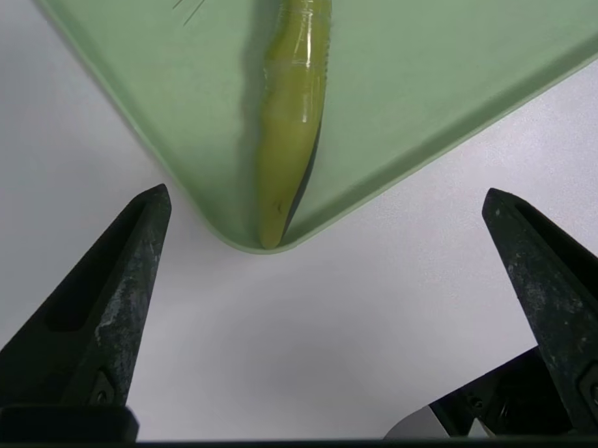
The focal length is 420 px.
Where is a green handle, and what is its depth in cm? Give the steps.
Location: (288, 122)
Opposite edges: (262, 110), (322, 116)
Size in the image = √((322 - 262)² + (116 - 110)²) = 60 px
True size ≈ 2.7 cm
Distance = focal length · true size / size in the image = 420 · 2.7 / 60 = 18.9 cm
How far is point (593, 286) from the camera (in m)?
0.084
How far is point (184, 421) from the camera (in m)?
0.261
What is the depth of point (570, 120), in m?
0.218
